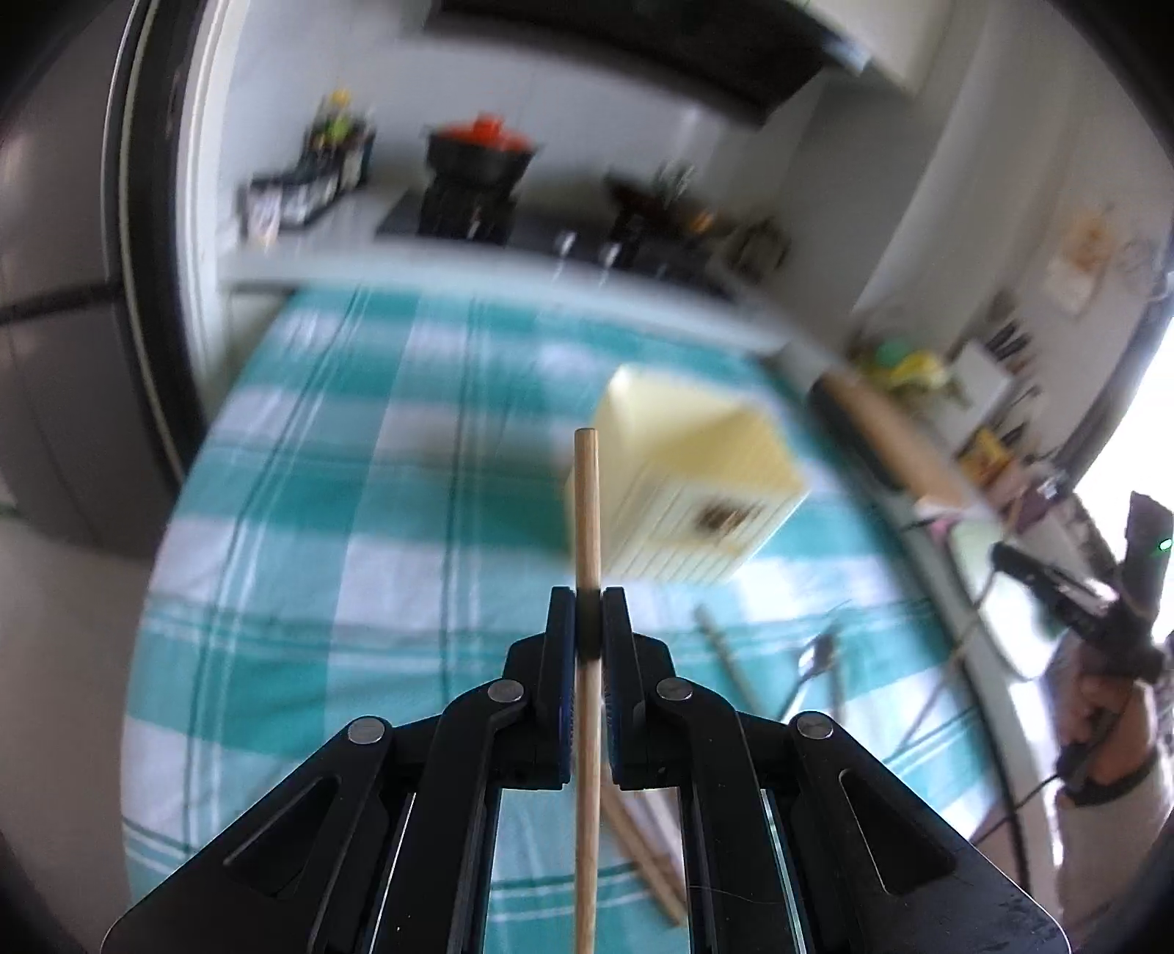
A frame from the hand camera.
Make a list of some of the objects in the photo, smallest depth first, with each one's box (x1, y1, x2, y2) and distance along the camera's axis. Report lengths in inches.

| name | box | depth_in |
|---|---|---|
| metal spoon | [778, 629, 842, 722] | 14.8 |
| cream utensil holder box | [593, 366, 806, 583] | 15.5 |
| wooden cutting board | [820, 371, 972, 511] | 23.4 |
| red pot lid | [435, 113, 533, 151] | 25.1 |
| black pot | [426, 131, 535, 192] | 26.0 |
| black gas stove | [376, 187, 732, 301] | 28.5 |

